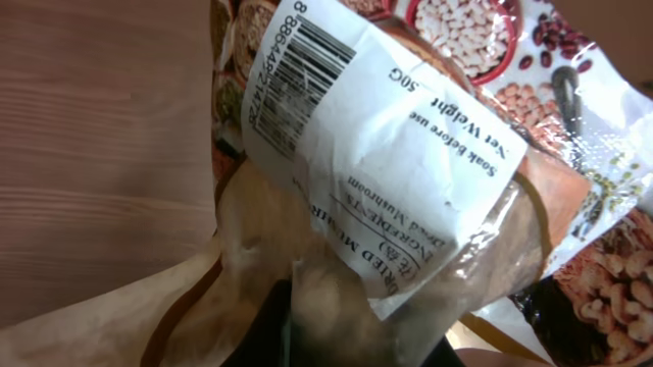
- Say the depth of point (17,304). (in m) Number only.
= 0.332
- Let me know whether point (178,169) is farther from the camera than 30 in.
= No.
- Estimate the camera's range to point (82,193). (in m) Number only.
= 0.363
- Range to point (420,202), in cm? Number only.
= 6.0
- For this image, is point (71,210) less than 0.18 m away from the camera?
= No.
